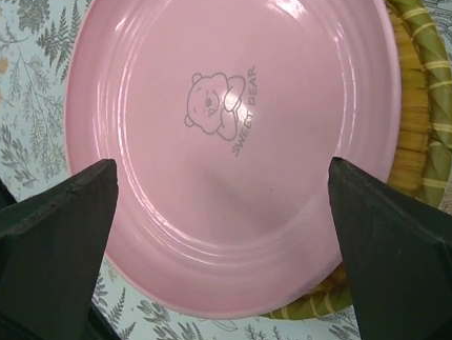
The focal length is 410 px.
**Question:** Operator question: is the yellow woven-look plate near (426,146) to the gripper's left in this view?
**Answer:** no

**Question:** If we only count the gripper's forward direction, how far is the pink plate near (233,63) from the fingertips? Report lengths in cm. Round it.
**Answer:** 7

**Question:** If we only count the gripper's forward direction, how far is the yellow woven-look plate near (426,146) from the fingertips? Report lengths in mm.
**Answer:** 7

